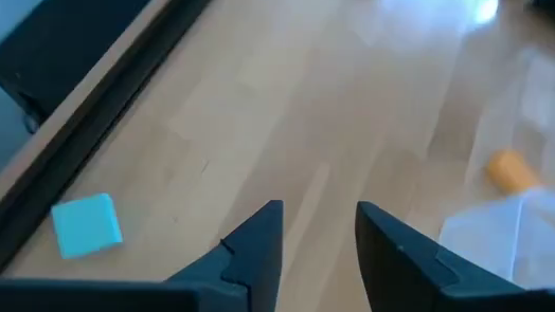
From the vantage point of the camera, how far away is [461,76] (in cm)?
37.3

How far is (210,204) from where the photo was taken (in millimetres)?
252

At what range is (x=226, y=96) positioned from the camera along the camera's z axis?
0.281 meters

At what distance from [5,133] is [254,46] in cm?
96.9

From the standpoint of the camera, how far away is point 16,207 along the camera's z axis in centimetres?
20.6

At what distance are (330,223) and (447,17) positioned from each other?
0.293 metres

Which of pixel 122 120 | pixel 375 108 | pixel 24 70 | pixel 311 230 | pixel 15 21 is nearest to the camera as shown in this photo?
pixel 122 120

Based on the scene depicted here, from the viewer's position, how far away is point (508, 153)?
13.57 inches

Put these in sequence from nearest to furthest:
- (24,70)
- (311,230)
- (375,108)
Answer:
(311,230) → (375,108) → (24,70)

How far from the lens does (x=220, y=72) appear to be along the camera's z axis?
28.6 centimetres

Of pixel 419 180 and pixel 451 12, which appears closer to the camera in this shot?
pixel 419 180

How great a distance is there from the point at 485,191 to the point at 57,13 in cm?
73.9

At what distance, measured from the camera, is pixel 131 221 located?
0.766 ft

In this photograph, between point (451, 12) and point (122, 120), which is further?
point (451, 12)

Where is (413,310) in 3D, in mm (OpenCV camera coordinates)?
(27, 30, 65)

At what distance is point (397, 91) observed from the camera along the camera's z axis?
0.339 m

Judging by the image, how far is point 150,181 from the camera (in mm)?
244

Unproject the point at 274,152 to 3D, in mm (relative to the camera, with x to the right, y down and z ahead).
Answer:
(-2, -3, 280)

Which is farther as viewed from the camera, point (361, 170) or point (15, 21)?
point (15, 21)

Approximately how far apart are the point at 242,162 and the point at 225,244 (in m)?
0.195

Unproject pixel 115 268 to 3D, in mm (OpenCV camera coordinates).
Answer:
(-104, 72, 223)

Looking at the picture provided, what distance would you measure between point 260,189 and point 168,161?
0.071m

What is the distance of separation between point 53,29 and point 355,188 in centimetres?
62.4
